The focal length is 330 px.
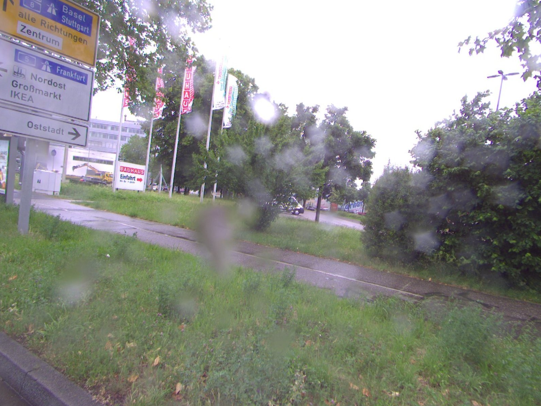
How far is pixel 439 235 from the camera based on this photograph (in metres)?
9.82

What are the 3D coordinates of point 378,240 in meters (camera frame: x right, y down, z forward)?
(3.24, 1.08, 9.83)

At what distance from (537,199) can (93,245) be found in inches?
383

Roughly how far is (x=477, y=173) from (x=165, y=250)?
7.80 meters

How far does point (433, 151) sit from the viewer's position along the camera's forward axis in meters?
8.64

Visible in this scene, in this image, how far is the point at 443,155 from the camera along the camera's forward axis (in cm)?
859

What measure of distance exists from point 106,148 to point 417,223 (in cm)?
809

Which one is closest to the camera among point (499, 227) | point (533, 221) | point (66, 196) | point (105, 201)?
point (533, 221)

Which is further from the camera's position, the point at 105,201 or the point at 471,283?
the point at 105,201

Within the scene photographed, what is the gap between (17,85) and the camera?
22.2ft

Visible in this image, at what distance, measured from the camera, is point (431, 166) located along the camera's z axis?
28.4 feet

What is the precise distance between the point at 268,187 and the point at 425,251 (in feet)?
19.6

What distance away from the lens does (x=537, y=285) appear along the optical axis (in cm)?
763

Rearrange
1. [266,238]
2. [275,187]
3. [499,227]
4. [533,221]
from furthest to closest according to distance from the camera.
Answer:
[275,187], [266,238], [499,227], [533,221]

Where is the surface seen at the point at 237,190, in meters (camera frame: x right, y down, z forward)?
(-1.29, -0.44, 13.16)

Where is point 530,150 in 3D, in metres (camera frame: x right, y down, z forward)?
(6.08, -1.18, 7.58)

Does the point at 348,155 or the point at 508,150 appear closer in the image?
the point at 508,150

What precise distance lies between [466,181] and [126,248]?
829 cm

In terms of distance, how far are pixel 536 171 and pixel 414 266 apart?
11.8ft

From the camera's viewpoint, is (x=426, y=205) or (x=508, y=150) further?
(x=426, y=205)

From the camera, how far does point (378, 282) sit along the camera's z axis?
7.28 m

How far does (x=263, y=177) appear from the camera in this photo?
39.6ft

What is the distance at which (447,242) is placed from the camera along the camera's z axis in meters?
8.62
